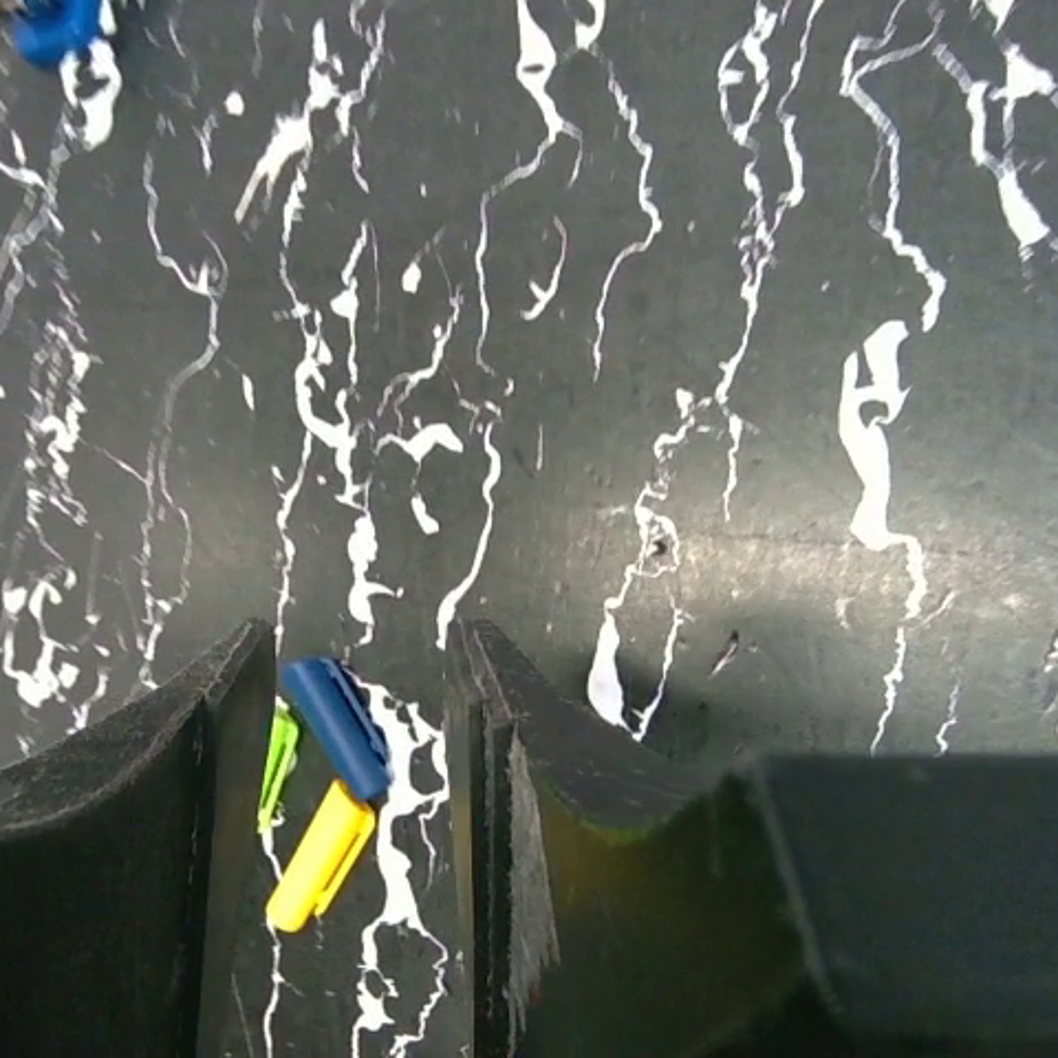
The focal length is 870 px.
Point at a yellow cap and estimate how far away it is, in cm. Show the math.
Position in the image: (342, 825)
Endpoints: (285, 931), (355, 801)
Span in the image = √((355 − 285)² + (931 − 801)²) = 148 px
Physical span ≈ 4.0 cm
Depth = focal length × physical span / span in the image = 870 × 4.0 / 148 = 23.5 cm
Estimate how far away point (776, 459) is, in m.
0.205
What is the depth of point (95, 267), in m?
0.288
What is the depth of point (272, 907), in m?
0.230
